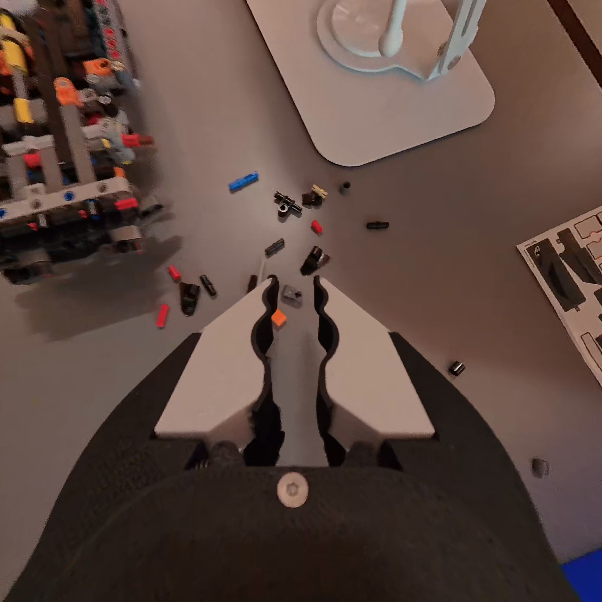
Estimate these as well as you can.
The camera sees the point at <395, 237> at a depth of 8.3 inches.
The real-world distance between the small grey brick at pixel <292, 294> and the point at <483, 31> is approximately 12.2 inches.
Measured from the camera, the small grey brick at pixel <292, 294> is 7.4 inches away.
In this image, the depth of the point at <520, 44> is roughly 10.1 inches.
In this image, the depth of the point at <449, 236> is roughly 8.4 inches.
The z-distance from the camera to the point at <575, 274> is 8.5 inches.
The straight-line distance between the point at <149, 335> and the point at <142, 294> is 1.2 inches.
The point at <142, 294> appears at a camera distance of 7.4 inches.
